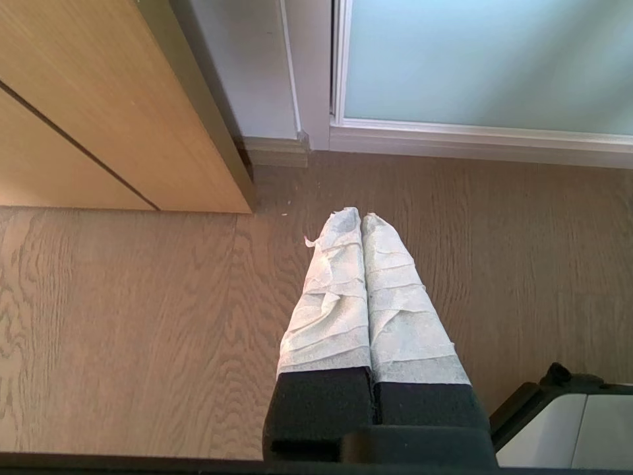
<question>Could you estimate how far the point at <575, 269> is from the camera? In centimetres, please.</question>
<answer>71.8cm</answer>
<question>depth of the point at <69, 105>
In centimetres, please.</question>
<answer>40.2cm</answer>
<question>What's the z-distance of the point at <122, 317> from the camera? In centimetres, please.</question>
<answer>69.7cm</answer>
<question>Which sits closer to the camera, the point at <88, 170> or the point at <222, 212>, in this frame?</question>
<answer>the point at <88, 170></answer>
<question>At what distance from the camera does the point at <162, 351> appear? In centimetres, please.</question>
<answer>68.4cm</answer>
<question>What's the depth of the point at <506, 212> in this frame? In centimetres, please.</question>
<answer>74.3cm</answer>
